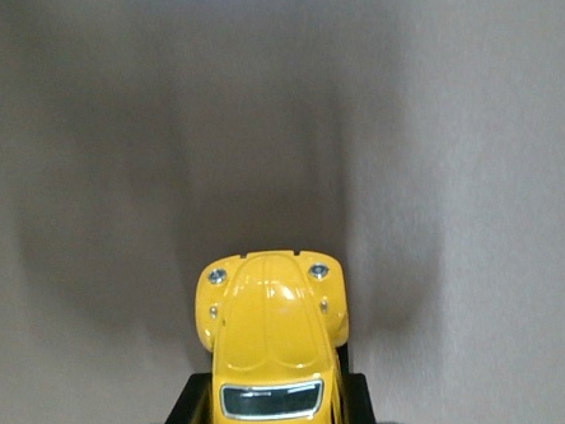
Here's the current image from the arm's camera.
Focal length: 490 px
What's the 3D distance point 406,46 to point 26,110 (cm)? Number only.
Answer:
12.2
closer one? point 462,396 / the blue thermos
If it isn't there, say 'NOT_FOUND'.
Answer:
NOT_FOUND
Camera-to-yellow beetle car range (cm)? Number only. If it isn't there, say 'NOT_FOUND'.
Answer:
13.4
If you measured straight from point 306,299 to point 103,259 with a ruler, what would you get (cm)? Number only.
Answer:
7.3
